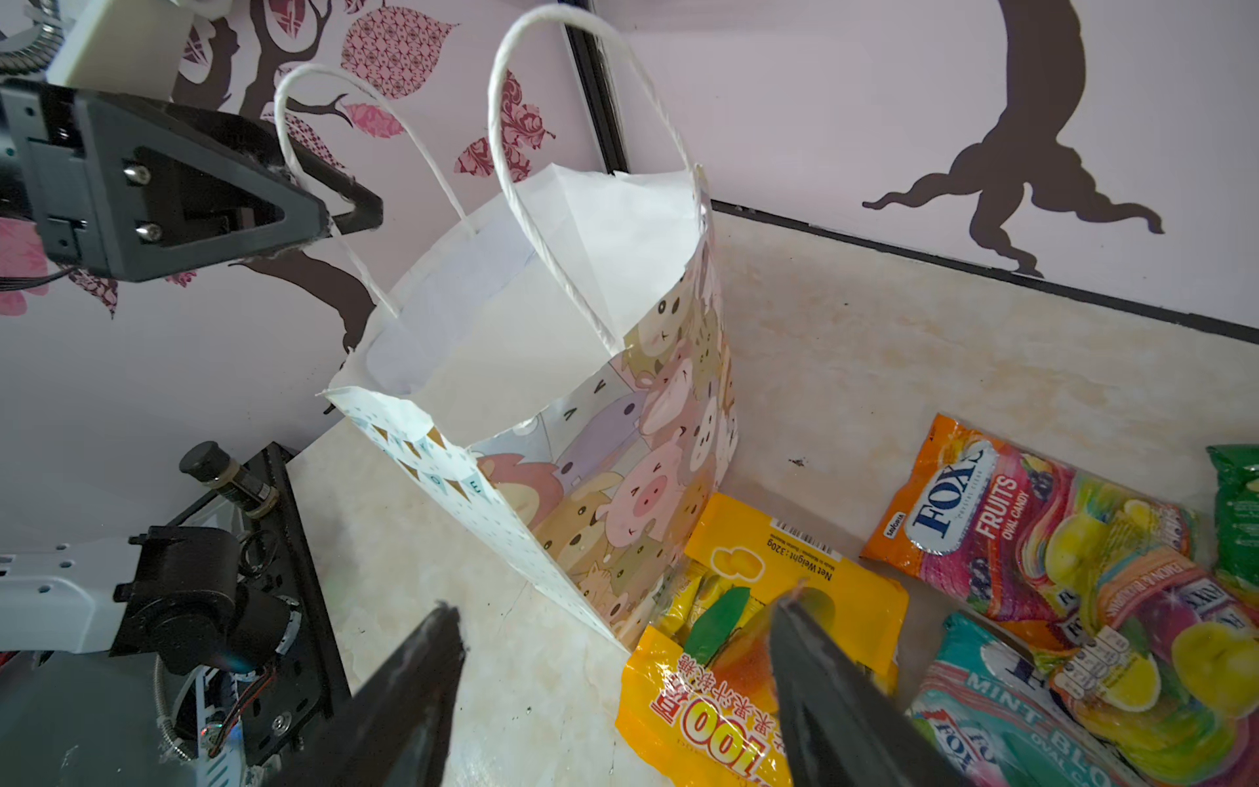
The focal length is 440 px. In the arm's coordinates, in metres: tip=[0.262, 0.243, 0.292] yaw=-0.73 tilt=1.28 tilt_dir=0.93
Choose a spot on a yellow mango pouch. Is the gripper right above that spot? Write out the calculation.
Yellow mango pouch: at (697, 719)
Where the gripper would land: below the image
Error right in the image ≈ -0.013 m
Error up in the image ≈ 0.025 m
Image right, in the arm's axes = (cos(yaw), sin(yaw)) = (cos(-0.73), sin(-0.73)) = (0.745, -0.667)
Image up, in the arm's axes = (-sin(yaw), cos(yaw)) = (0.667, 0.745)
Move = error right * image right + error up * image up = -0.013 * (0.745, -0.667) + 0.025 * (0.667, 0.745) = (0.007, 0.027) m
Target = tip + move = (0.262, 0.243) + (0.007, 0.027) = (0.269, 0.270) m
Length of the move = sqrt(0.007^2 + 0.027^2) = 0.028 m
Lined up (within 0.02 m)? 0.028 >= 0.02, so no
